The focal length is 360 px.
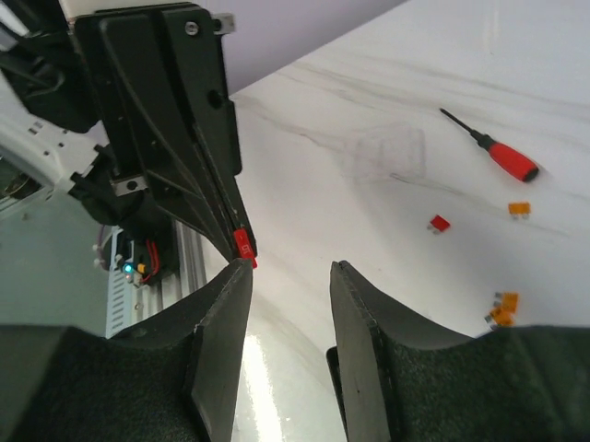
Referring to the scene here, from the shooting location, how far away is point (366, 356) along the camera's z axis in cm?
7.5

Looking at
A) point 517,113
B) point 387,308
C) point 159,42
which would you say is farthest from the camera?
point 517,113

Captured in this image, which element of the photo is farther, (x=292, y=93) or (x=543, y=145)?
(x=292, y=93)

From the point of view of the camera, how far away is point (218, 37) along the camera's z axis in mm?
181

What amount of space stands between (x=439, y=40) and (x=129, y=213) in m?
0.55

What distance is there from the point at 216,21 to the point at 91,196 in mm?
344

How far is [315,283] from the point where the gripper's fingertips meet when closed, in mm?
270

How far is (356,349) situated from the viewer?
8.8 centimetres

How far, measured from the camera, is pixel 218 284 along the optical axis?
0.11 m

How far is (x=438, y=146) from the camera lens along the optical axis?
460 millimetres

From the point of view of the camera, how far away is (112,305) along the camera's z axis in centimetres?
51.3

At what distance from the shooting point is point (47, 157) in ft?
1.35

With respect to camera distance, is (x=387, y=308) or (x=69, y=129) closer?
(x=387, y=308)

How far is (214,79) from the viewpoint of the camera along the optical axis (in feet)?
0.59

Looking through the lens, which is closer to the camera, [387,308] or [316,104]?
[387,308]

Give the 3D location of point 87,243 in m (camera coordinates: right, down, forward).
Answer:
(-0.368, 0.035, 0.628)

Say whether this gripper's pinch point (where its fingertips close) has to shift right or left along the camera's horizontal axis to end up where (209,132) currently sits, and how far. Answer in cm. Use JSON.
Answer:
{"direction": "left", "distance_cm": 3.7}

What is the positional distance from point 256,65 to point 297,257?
50.3 cm

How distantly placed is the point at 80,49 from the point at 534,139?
0.45 metres

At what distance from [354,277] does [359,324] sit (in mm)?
36

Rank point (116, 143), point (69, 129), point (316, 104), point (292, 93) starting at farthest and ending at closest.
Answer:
1. point (292, 93)
2. point (316, 104)
3. point (69, 129)
4. point (116, 143)

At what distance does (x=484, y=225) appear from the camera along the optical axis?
37.9 cm

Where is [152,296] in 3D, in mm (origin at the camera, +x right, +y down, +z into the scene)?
(-198, 101, 493)

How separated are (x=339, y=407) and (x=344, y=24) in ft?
2.36

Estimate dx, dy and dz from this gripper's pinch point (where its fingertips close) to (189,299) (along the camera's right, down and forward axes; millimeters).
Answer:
(-23, 3, -52)

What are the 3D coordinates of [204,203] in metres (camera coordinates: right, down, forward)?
(-0.046, -0.010, 0.178)

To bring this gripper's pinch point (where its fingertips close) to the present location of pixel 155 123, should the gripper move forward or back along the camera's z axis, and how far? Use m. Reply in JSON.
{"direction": "forward", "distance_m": 0.019}
